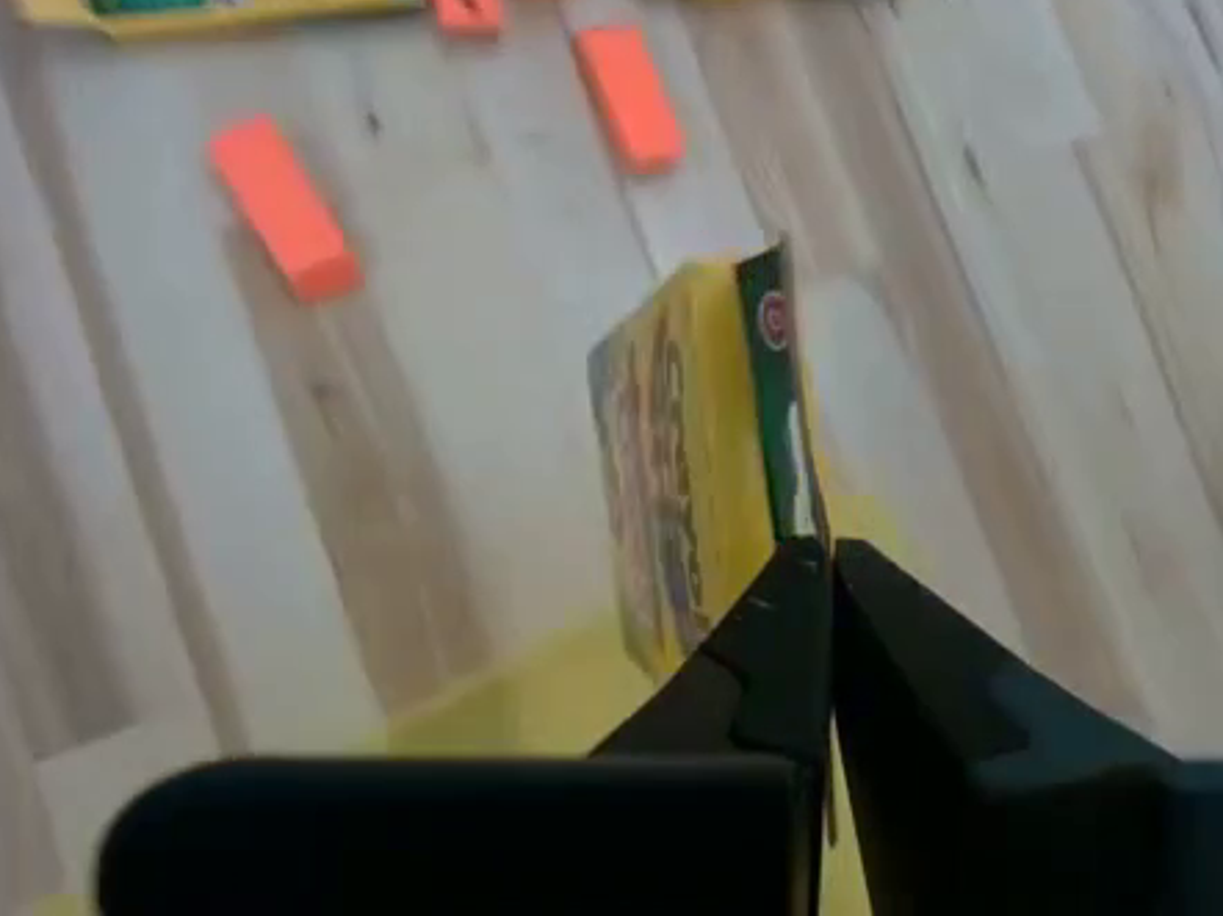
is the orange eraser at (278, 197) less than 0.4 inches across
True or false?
false
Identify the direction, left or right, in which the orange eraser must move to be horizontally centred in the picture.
right
